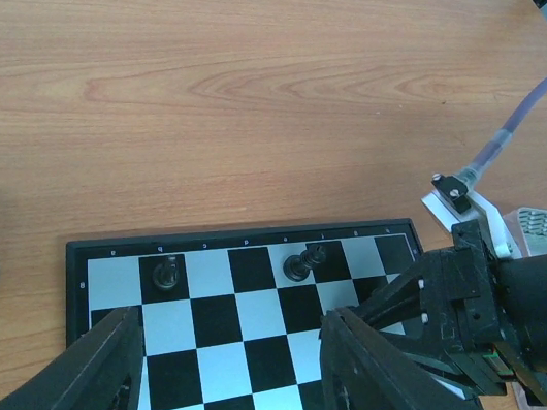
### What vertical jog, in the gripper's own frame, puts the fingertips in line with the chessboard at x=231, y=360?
138 mm down

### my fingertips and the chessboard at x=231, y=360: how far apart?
~180 mm

